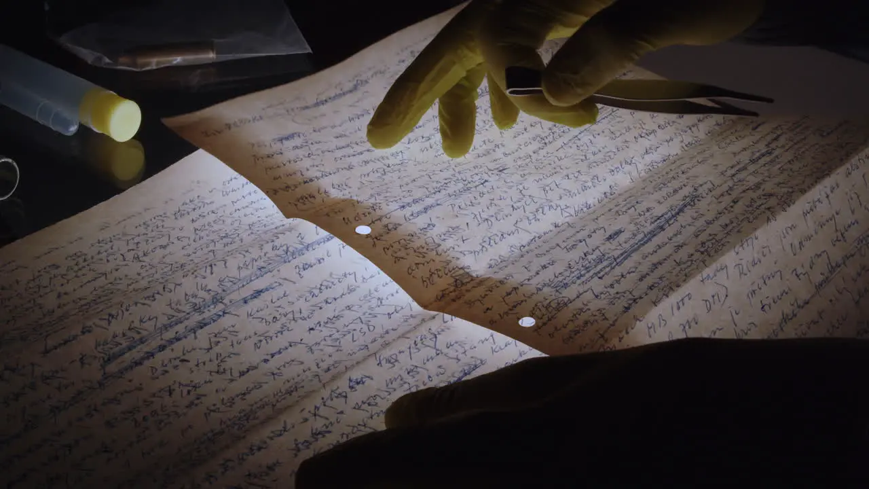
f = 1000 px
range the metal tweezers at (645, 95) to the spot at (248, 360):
7.2 inches
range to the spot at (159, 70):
20.8 inches
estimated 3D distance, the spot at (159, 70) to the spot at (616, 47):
10.3 inches
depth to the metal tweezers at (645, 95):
15.5 inches
